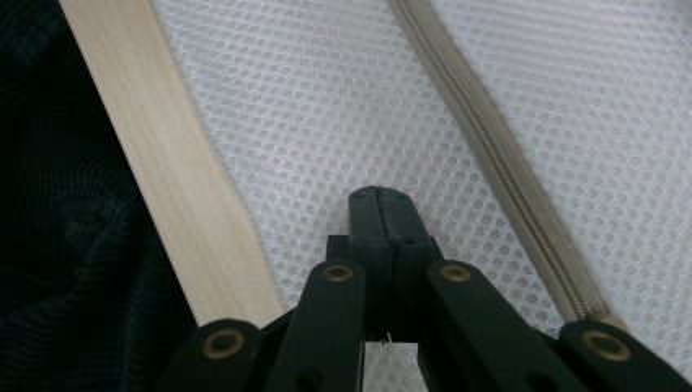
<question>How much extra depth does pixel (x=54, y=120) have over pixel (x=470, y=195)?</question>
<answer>5.1 centimetres</answer>
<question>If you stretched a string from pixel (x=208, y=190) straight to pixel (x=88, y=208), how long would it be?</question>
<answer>7.2 centimetres</answer>
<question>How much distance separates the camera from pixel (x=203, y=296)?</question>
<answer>11.7 centimetres</answer>
